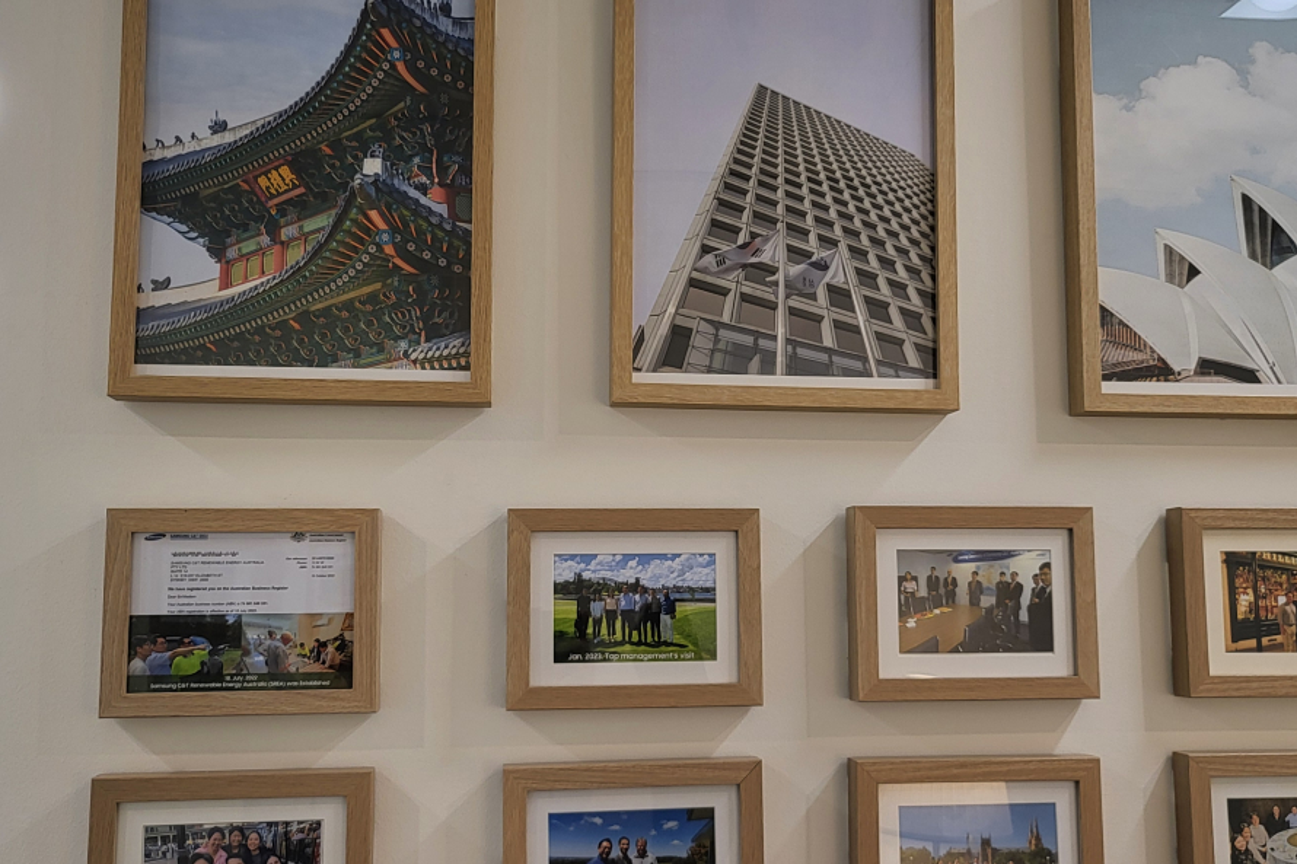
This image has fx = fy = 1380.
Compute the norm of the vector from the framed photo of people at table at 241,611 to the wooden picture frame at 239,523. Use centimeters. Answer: 8.0
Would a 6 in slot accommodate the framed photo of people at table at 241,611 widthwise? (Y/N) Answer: N.
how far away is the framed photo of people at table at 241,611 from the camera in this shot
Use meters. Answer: 1.259
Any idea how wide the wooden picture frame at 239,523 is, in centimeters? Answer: 25.1
